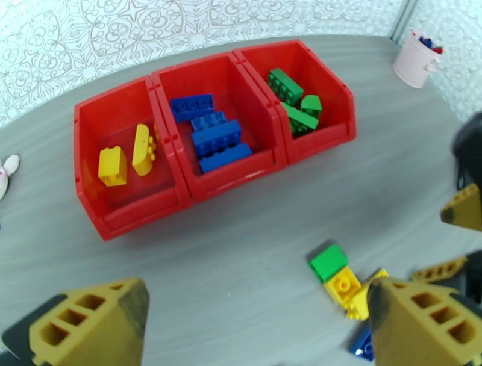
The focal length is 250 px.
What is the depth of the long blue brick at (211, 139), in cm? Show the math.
Actual size: about 6.1 cm
Edge pixels: (195, 145), (241, 131)
Apparent size = sqrt((241 - 195)^2 + (145 - 131)^2) = 48 px
Distance = focal length * actual size / apparent size = 250 * 6.1 / 48 = 31.8 cm
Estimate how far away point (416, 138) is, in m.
0.396
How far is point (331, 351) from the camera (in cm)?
23.3
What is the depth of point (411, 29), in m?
0.538
